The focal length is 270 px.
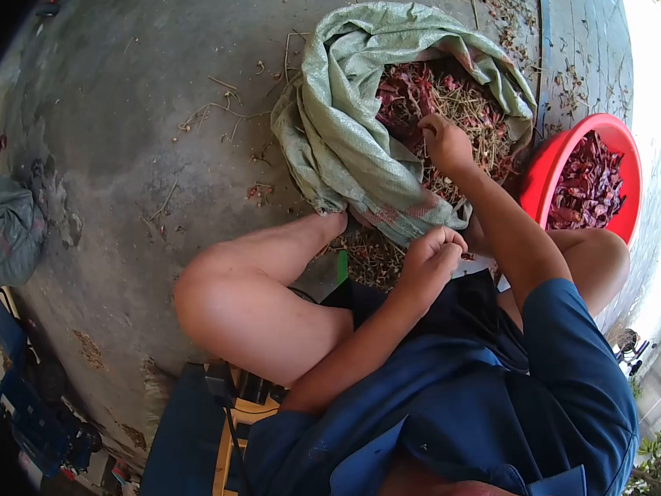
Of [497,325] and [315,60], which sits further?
[497,325]

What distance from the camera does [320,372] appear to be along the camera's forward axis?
1.108 feet

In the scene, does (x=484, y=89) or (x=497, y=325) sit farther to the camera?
(x=484, y=89)

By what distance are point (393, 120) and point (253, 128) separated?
349 millimetres

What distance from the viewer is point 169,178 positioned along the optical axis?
668 millimetres

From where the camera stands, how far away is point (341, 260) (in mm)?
754

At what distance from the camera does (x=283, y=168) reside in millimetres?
672

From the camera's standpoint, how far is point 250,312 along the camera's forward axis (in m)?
0.304

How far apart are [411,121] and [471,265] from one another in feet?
1.772

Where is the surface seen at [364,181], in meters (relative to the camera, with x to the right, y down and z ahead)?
(0.062, -0.124, 0.490)

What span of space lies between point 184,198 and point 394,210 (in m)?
0.593

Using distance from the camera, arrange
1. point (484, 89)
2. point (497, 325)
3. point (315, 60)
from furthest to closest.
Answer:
point (484, 89) > point (497, 325) > point (315, 60)

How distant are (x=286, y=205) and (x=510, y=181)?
2.154 feet

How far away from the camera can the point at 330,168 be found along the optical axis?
49.7cm

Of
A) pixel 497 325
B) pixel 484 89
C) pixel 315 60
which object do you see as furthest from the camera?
pixel 484 89

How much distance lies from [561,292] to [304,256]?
404 millimetres

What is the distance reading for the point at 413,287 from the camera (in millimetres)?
306

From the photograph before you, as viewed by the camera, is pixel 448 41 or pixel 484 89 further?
pixel 484 89

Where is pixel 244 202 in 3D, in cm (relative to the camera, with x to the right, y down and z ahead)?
(-23.9, -12.3, 70.4)

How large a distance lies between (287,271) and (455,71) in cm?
60.8

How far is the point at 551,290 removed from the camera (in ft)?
0.783

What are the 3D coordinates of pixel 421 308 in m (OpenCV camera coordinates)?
(0.108, 0.073, 0.305)

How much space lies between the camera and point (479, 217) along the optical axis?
0.386 meters
